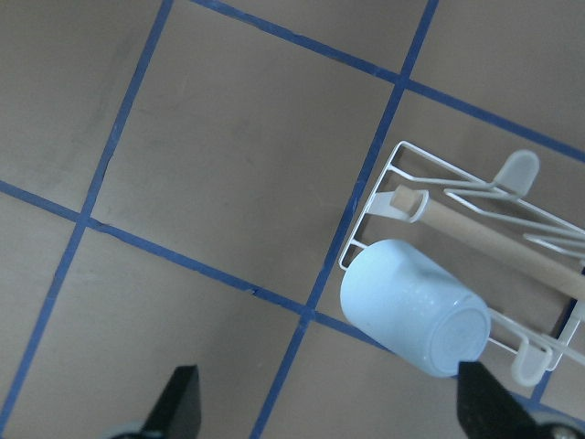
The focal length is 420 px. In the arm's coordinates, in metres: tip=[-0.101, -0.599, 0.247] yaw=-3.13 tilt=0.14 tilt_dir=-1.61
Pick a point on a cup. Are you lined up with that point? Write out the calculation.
Cup: pixel (405, 301)
Going straight down, the gripper lands at: (307, 290)
Gap right in the picture ≈ 0.059 m
Gap up in the picture ≈ 0.009 m, ignoring height (the point only appears below the landing spot because of the viewpoint)
Picture right, in the arm's axes = (cos(yaw), sin(yaw)) = (cos(-3.13), sin(-3.13)) = (-1.000, -0.012)
Picture up, in the arm's axes = (-sin(yaw), cos(yaw)) = (0.012, -1.000)
Move = gap right × picture right + gap up × picture up = 0.059 × (-1.000, -0.012) + 0.009 × (0.012, -1.000) = (-0.059, -0.010) m
Goal = tip + move = (-0.101, -0.599) + (-0.059, -0.010) = (-0.160, -0.609) m
Length of the move = √((-0.059)² + (-0.010)²) = 0.060 m
Lined up (within 0.02 m)? 0.060 ≥ 0.02, so no
